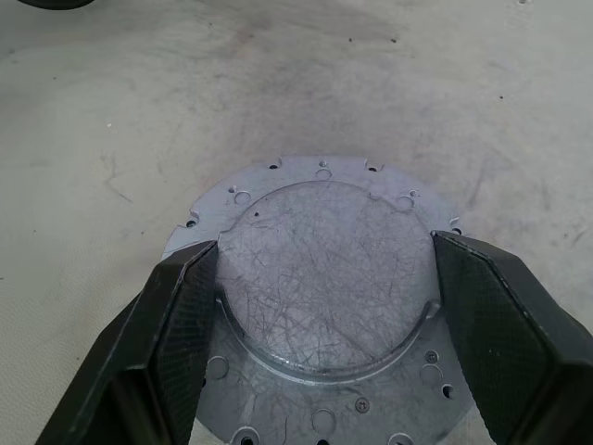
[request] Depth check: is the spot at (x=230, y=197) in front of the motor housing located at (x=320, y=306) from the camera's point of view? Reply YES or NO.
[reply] NO
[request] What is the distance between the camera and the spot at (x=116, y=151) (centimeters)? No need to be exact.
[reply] 17 centimeters
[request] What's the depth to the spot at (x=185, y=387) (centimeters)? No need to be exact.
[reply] 7 centimeters
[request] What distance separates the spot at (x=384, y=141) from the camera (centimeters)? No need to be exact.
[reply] 18 centimeters
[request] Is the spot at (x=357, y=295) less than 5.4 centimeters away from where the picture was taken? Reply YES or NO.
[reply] NO
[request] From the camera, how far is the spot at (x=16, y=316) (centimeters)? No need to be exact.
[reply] 13 centimeters
